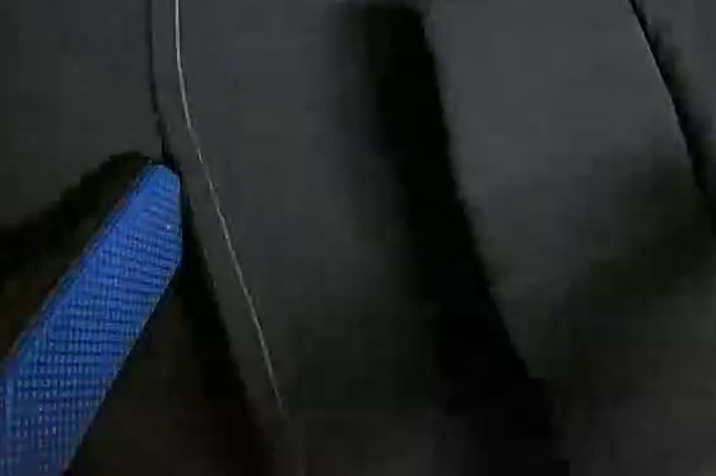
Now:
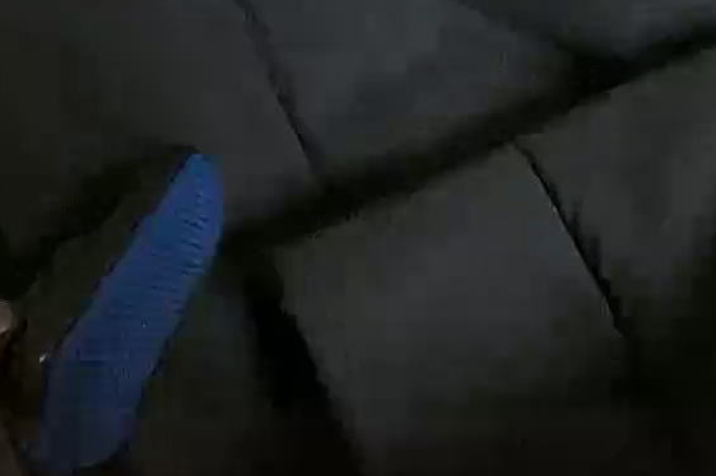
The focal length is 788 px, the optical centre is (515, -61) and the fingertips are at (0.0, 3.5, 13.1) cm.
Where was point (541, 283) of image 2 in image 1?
[630, 90]
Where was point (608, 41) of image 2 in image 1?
out of view
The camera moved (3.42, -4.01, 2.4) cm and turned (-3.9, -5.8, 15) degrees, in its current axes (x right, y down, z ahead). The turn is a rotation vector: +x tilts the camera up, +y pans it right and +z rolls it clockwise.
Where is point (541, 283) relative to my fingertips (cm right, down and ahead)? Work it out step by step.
Same point in image 1: (630, 90)
Lens distortion: large, but it mostly cancels out here
Without the rotation = (630, 90) rotated by (3.9, 5.8, -15) degrees = (740, -7)
Disparity in y = -7 - 283 = -290 px
Pixels from centre = -7 - (-61) = 54 px
Depth = (focal length · move down - pixels from centre · move ahead) / disparity = (788 · (-4.01) - 54 · 2.4) / (-290) = (-3159.88 - 129.6) / (-290) = -3289.48 / (-290) = 11.3 cm
Right of the camera ≈ 0.4 cm
Down from the camera ≈ 5.3 cm
From the fingertips = (right, down, depth) - fingertips = (0.4, 5.3, 11.3) - (0.0, 3.5, 13.1) = (0.4, 1.8, -1.8) cm
Is that point where the fingertips would close? maybe
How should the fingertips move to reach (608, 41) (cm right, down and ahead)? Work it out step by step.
Same point in image 1: out of view, so can't triangulate
Depth by eye ≈ 14.8 cm
Right of the camera = (x - centre x) · depth / focal length = (608 - 515) · 14.8 / 788 = 1.7 cm
Down from the camera = (y - centre y) · depth / focal length = (41 - (-61)) · 14.8 / 788 = 1.9 cm
From the fingertips = (right, down, depth) - fingertips = (1.7, 1.9, 14.8) - (0.0, 3.5, 13.1) = (1.7, -1.6, 1.7) cm
Is that point where the fingertips would close? no
